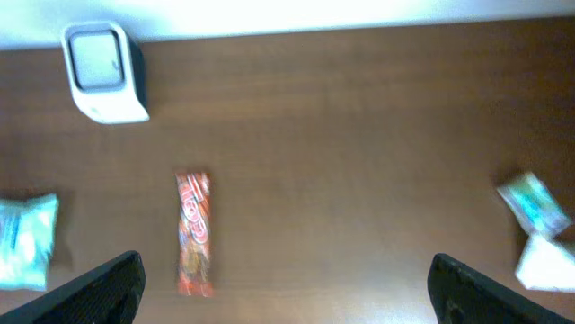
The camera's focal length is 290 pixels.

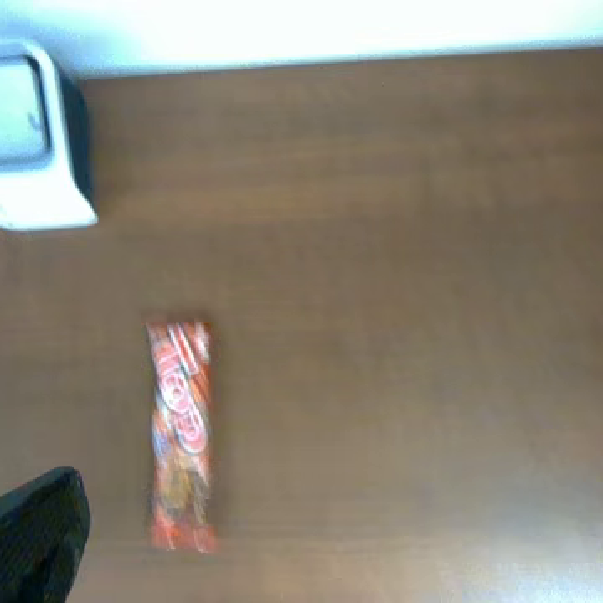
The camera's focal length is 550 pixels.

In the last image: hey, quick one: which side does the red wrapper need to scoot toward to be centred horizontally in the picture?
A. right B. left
A. right
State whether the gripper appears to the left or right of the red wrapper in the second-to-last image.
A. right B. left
A. right
